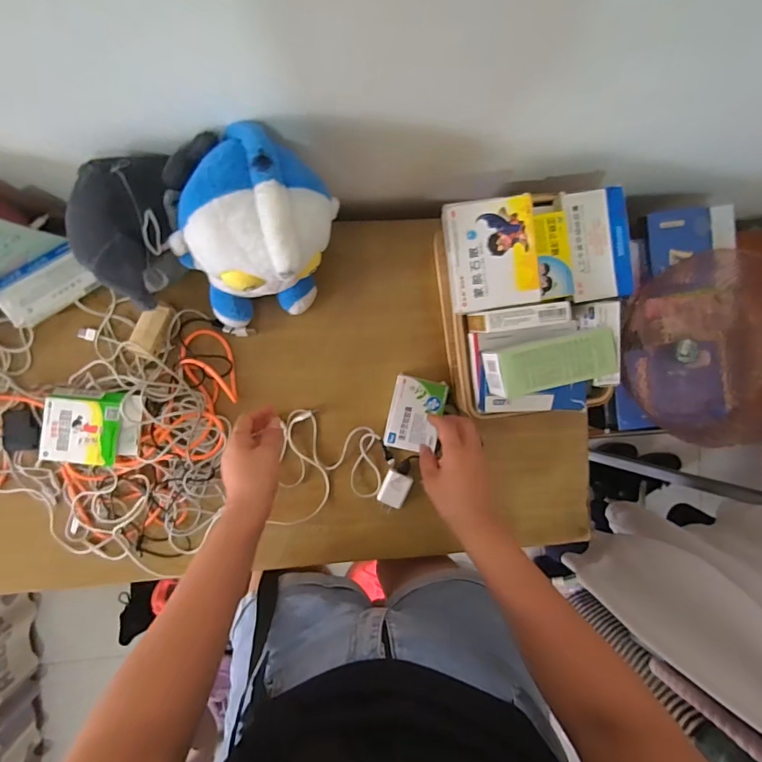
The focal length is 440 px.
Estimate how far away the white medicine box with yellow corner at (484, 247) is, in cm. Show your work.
Edges: (484, 199), (498, 308)
Actual size ≈ 12.5 cm
Size in pixels = √((498 - 484)² + (308 - 199)²) = 110 px
Depth = focal length · actual size / size in pixels = 440 · 12.5 / 110 = 50.0 cm
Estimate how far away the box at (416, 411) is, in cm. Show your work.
Edges: (424, 379), (407, 452)
Actual size ≈ 10.5 cm
Size in pixels = √((424 - 407)² + (452 - 379)²) = 75 px
Depth = focal length · actual size / size in pixels = 440 · 10.5 / 75 = 61.6 cm
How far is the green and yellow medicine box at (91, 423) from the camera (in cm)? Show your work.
Edges: (41, 427), (141, 427)
Actual size ≈ 13.3 cm
Size in pixels = 141 - 41 = 100 px
Depth = focal length · actual size / size in pixels = 440 · 13.3 / 100 = 58.5 cm
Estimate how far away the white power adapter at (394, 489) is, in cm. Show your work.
Edges: (402, 473), (387, 506)
Actual size ≈ 5.3 cm
Size in pixels = √((402 - 387)² + (506 - 473)²) = 36 px
Depth = focal length · actual size / size in pixels = 440 · 5.3 / 36 = 64.8 cm
